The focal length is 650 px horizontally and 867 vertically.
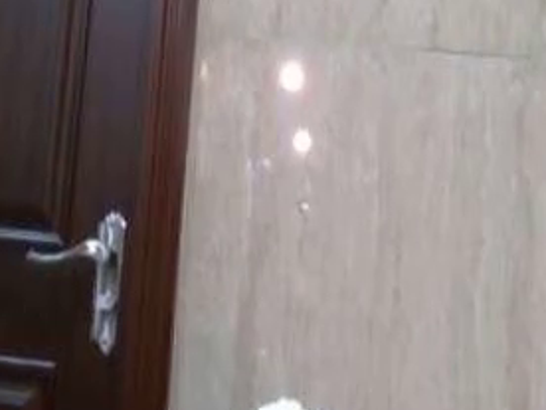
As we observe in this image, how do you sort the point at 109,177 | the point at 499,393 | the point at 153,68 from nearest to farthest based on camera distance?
1. the point at 499,393
2. the point at 153,68
3. the point at 109,177

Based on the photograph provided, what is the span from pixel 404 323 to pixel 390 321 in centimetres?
1.6

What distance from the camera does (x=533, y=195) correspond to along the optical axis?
0.77 meters

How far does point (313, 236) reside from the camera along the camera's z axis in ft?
2.59

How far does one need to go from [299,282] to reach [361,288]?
0.07m

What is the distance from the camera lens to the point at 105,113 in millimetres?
948

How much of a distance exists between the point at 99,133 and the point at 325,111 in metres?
0.35

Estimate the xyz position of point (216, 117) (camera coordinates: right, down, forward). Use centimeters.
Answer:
(-7.0, -8.3, 82.3)

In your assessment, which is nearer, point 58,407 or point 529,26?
point 529,26

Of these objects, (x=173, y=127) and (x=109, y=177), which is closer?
(x=173, y=127)

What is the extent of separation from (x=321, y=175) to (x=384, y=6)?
0.18m

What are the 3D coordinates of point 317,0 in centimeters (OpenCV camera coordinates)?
(5.8, -19.4, 83.0)

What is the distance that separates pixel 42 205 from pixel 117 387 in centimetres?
23.1

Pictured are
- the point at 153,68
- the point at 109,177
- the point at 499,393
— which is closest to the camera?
the point at 499,393

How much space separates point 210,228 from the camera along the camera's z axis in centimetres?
80.4

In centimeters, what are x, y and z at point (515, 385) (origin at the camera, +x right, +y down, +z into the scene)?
(28.6, 15.9, 74.0)

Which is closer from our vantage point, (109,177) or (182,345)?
(182,345)

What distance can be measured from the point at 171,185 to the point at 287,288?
0.17 m

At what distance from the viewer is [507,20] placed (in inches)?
31.53

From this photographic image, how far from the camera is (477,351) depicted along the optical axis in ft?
2.46

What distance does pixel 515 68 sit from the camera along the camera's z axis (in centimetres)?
79.2

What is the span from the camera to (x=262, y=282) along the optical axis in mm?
787

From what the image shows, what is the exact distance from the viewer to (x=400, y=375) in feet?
2.48
